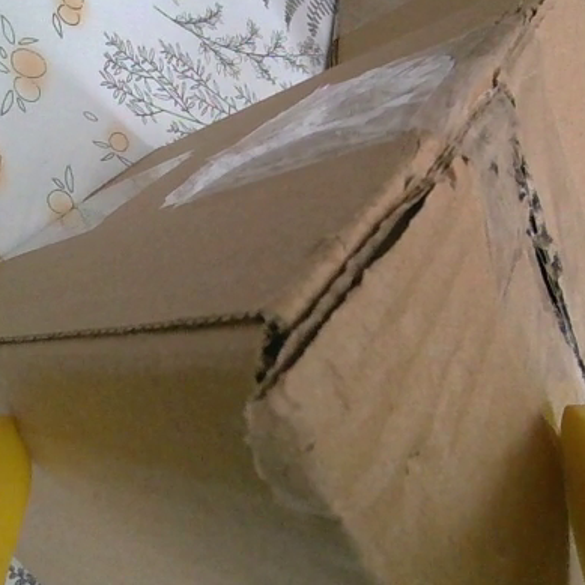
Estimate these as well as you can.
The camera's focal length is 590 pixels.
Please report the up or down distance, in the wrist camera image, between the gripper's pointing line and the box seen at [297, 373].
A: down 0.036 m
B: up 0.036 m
B
